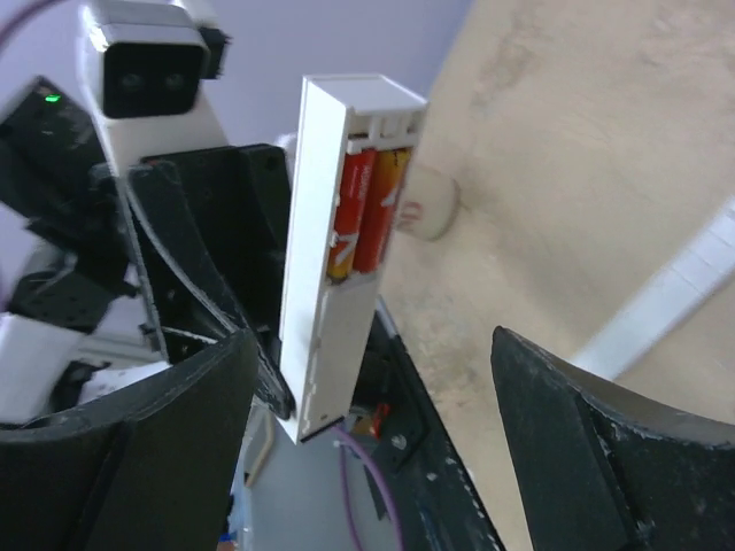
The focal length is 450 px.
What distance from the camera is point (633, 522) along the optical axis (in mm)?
66

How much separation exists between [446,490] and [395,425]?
3.78 inches

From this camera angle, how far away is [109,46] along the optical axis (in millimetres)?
165

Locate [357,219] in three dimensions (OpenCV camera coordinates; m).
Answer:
(-0.006, -0.018, 0.132)

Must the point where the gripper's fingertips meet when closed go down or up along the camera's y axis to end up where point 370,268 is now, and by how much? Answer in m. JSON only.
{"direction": "up", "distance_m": 0.023}

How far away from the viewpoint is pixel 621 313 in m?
0.284

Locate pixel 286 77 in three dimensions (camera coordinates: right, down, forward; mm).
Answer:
(-116, -263, 577)

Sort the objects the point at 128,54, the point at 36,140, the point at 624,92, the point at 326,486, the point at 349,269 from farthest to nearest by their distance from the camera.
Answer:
the point at 326,486 > the point at 624,92 > the point at 36,140 > the point at 128,54 > the point at 349,269

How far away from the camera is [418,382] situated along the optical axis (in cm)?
45.9

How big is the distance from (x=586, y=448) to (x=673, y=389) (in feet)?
0.696

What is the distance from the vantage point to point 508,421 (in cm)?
12.8

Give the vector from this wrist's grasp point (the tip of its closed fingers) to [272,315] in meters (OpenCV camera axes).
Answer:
(-0.047, -0.003, 0.061)

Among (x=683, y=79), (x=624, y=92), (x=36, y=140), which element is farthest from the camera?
(x=624, y=92)

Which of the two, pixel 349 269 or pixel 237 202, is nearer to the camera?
pixel 349 269

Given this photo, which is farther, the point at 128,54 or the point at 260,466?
the point at 260,466

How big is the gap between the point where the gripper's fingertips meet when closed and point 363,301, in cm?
1.5

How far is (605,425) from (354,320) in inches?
3.99

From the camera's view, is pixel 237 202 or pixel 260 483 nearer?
pixel 237 202

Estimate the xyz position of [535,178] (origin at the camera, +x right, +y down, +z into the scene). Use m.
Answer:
(0.135, -0.089, 0.383)

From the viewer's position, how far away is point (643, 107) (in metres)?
0.306

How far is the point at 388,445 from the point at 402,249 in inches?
9.15

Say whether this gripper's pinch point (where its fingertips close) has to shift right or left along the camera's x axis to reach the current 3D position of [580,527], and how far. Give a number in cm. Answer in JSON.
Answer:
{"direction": "right", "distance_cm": 3.9}

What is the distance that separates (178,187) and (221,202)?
0.027 m

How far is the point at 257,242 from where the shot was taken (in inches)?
8.91

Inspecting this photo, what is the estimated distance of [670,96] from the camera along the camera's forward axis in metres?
0.291

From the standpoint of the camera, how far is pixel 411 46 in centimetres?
59.0

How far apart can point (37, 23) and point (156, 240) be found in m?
0.492
